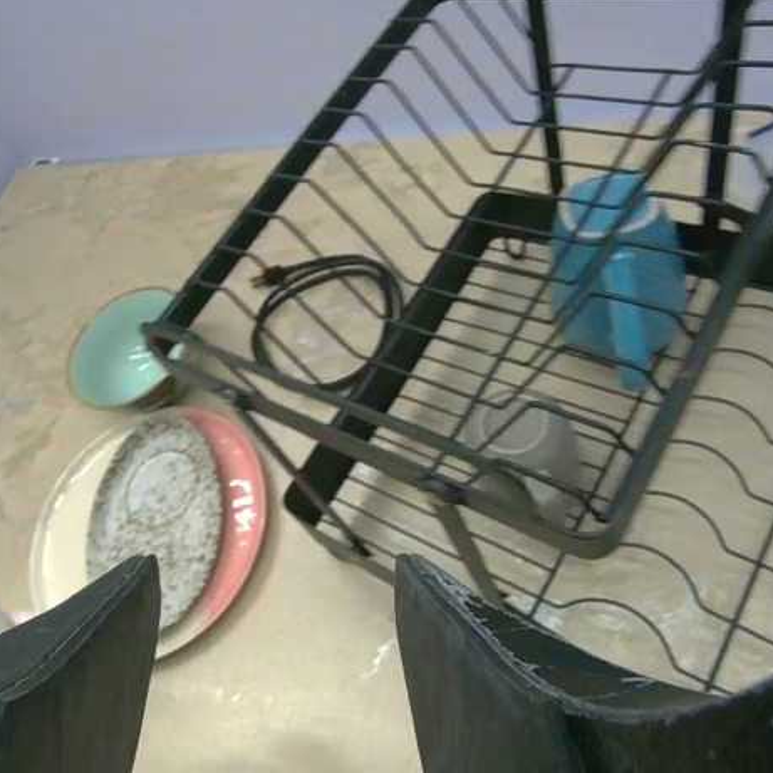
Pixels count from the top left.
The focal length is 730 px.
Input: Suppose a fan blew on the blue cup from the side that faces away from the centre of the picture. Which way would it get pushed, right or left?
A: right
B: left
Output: B: left
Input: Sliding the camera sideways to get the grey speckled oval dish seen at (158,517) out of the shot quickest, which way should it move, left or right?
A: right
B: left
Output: A: right
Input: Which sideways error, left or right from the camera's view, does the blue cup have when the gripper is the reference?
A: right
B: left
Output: A: right
